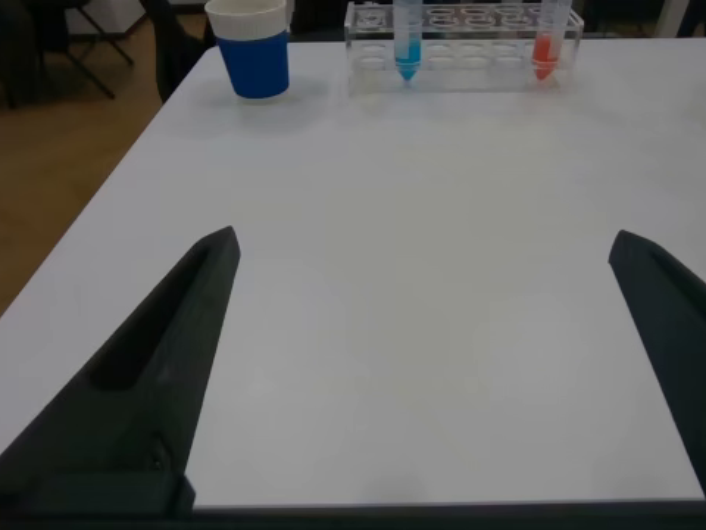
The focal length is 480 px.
[request] Quick one: depth of the blue tube near (406, 41)? Tell me briefly.
[reply] Estimated at 0.480 m.
[request] Estimate, in the real 3D scene, the distance from the spot at pixel (478, 427) to the blue tube near (406, 41). Tell me briefly.
[reply] Around 0.395 m, point to point.
[request] Could you work out the distance between the spot at pixel (475, 483) and the spot at pixel (278, 41)? Tell me briefly.
[reply] Approximately 0.430 m.
[request] What's the depth of the spot at pixel (119, 315) in this frame? Answer in a sentence.
[reply] The spot at pixel (119, 315) sits about 0.304 m away.
